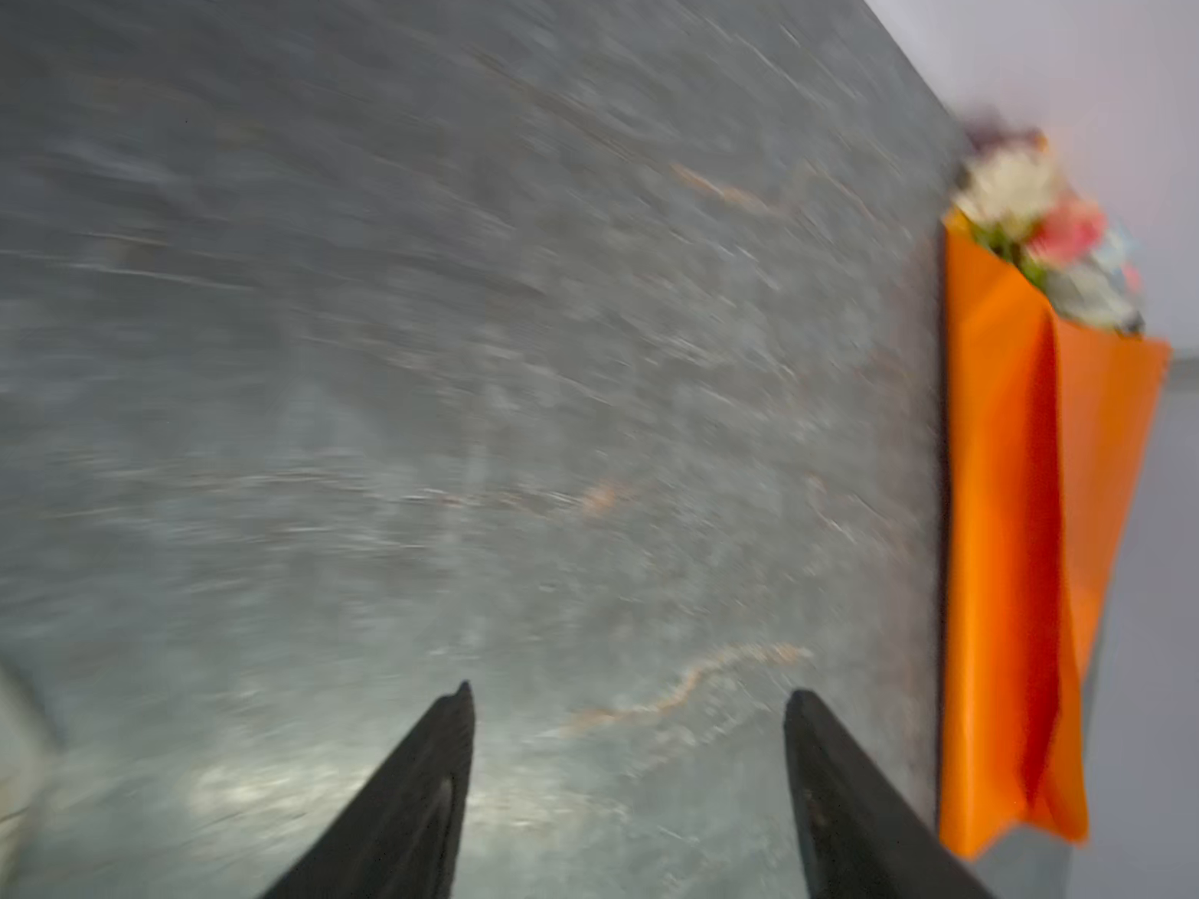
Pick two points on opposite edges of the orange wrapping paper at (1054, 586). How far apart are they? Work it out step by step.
Real span ≈ 36.7 cm
Edge pixels: (1052, 833), (1058, 317)
Span in the image = √((1058 − 1052)² + (833 − 317)²) = 516 px
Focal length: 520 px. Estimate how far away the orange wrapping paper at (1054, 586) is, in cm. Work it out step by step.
Depth = focal length × real span ÷ span in the image = 520 × 36.7 ÷ 516 = 37.0 cm
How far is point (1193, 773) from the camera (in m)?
0.535
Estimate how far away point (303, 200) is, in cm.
19.0
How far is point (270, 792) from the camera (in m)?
0.188
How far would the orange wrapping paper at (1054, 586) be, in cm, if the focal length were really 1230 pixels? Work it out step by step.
Depth = focal length × real span ÷ span in the image = 1230 × 36.7 ÷ 516 = 87.5 cm
